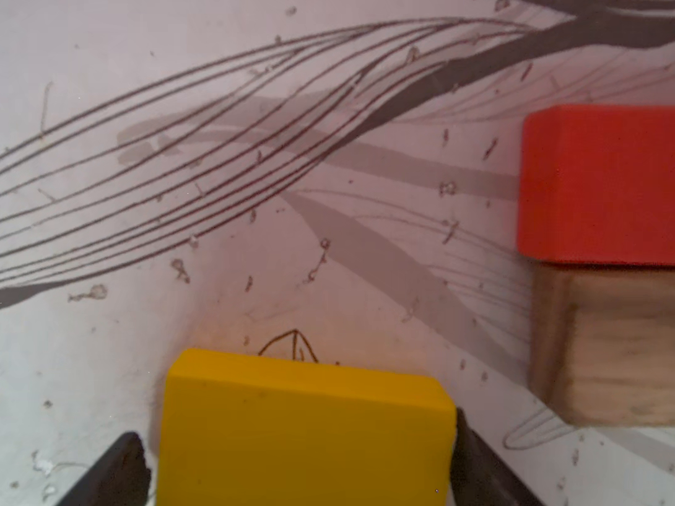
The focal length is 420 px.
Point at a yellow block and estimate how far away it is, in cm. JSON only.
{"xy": [300, 447], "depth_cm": 8.6}
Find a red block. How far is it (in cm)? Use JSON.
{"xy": [646, 184], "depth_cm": 8.2}
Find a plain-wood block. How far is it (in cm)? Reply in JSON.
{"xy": [667, 346], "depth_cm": 8.4}
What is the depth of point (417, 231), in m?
0.099
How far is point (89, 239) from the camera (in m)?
0.101
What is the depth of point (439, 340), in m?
0.100
